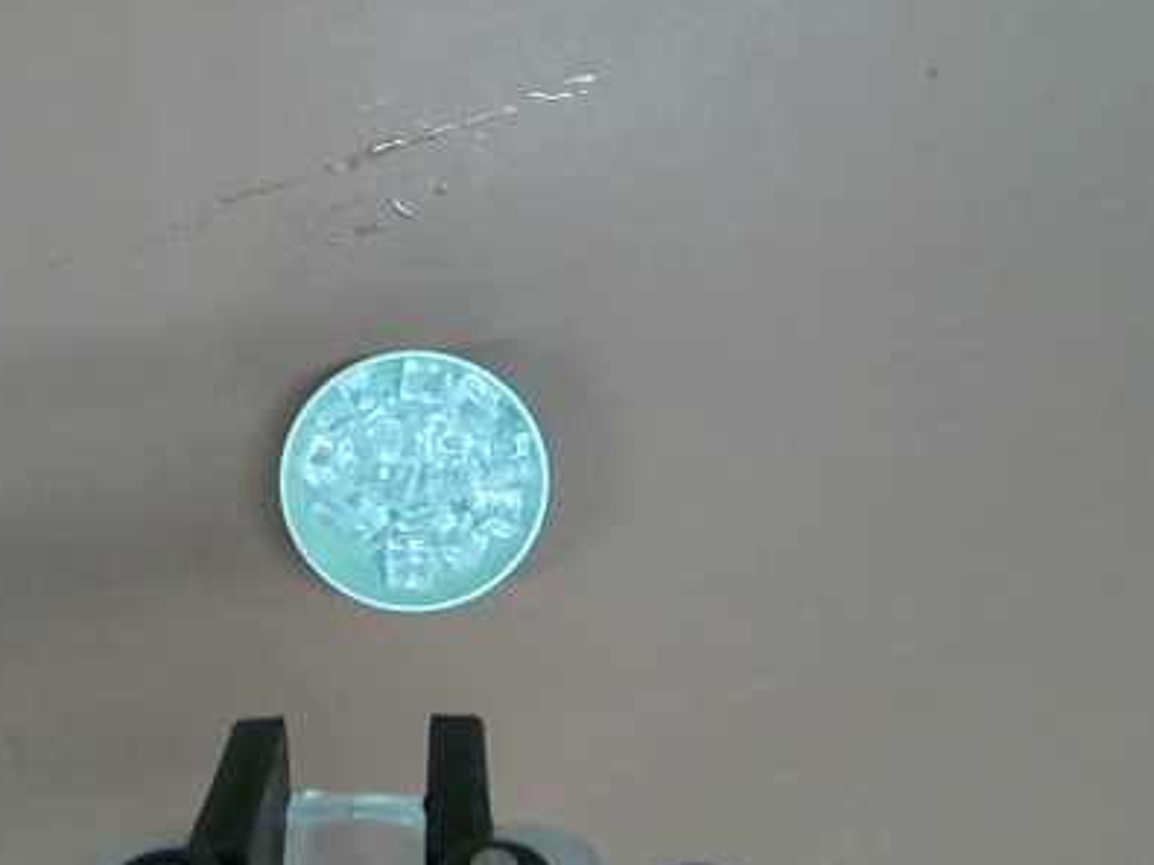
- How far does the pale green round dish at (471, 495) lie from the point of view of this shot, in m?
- Its depth is about 0.584 m.
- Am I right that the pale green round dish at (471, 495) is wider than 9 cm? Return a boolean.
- true
